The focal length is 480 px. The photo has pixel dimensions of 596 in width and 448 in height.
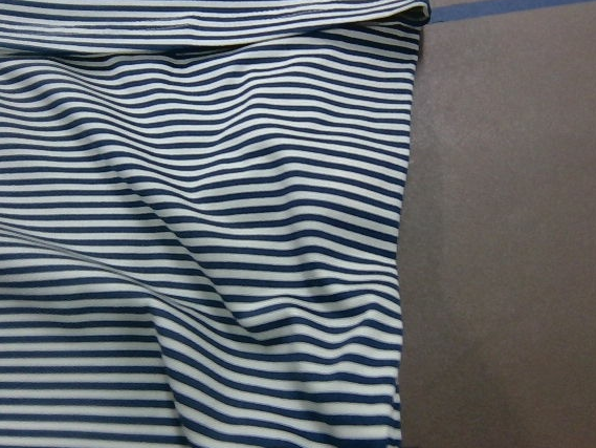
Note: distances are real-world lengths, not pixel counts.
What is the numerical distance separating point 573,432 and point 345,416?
3.19 inches

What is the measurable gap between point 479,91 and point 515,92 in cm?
1.6

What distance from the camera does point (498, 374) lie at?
18.0 cm

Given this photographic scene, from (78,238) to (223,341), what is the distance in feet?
0.28

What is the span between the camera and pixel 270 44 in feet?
0.79

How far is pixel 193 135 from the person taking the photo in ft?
0.75

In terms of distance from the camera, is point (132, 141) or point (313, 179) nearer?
point (313, 179)

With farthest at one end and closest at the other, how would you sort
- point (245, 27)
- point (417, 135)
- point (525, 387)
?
point (245, 27)
point (417, 135)
point (525, 387)

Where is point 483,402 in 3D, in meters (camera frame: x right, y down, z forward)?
(0.068, 0.065, 0.178)

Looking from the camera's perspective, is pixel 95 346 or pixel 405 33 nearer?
pixel 95 346

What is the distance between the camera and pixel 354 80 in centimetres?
23.2

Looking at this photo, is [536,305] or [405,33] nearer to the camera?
[536,305]

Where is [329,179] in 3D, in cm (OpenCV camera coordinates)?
(1.3, -1.9, 20.5)

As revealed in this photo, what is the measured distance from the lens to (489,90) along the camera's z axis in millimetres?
225

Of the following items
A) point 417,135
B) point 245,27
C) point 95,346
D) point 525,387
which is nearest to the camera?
point 525,387

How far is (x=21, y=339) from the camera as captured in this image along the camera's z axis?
0.665ft

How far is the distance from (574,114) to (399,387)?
143 mm

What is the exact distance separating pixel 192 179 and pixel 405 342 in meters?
0.11

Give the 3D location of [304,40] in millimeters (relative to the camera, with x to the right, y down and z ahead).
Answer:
(3, -92, 240)

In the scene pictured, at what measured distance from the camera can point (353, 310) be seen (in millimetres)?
183

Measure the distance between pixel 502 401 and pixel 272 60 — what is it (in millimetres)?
181

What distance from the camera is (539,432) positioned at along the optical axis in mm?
172

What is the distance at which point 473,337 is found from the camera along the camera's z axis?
7.34 inches
